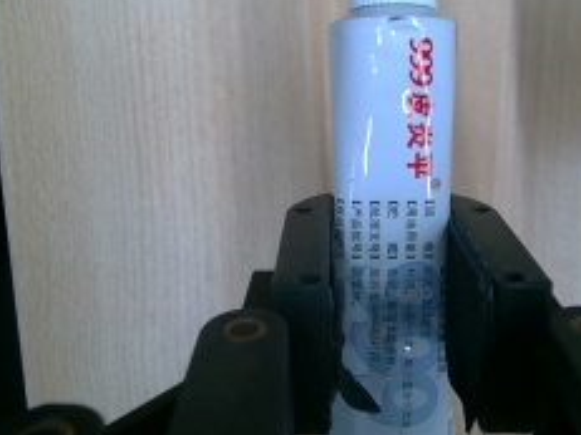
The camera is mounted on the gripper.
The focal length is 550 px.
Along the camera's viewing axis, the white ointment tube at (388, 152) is 8.8 cm out.
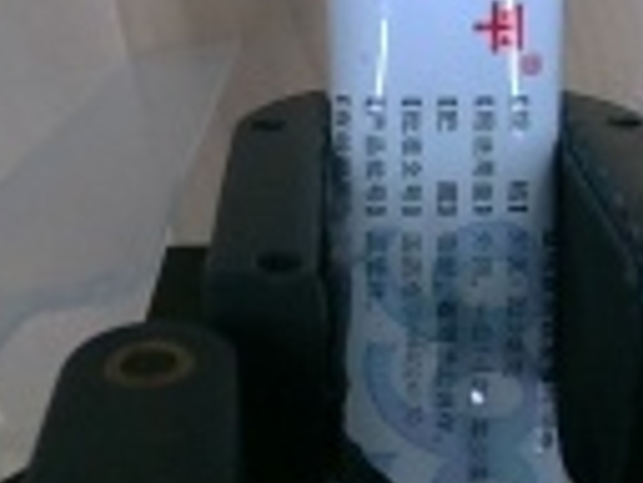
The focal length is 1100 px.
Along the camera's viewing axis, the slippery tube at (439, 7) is 8.6 cm out.
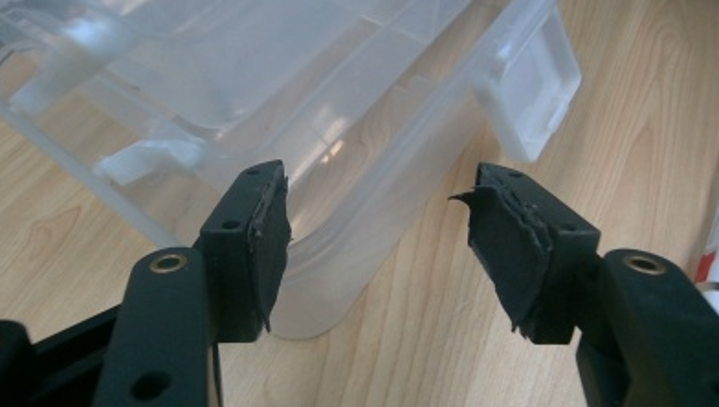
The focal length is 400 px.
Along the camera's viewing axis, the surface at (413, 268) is 21.3 cm out.
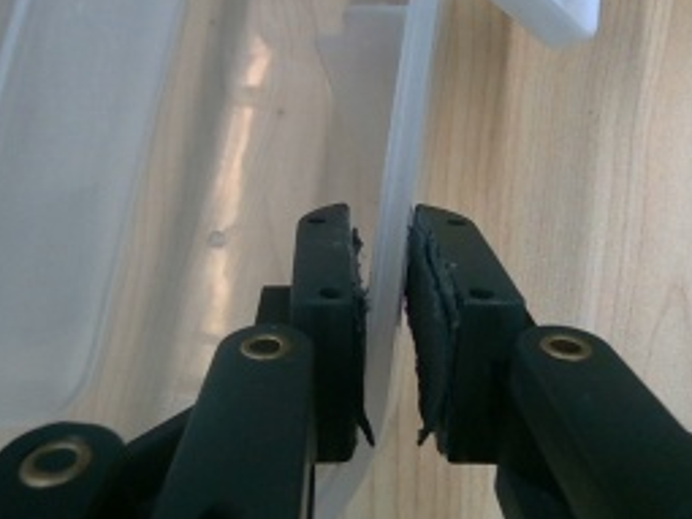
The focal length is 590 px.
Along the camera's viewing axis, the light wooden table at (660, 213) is 18.5 cm out.
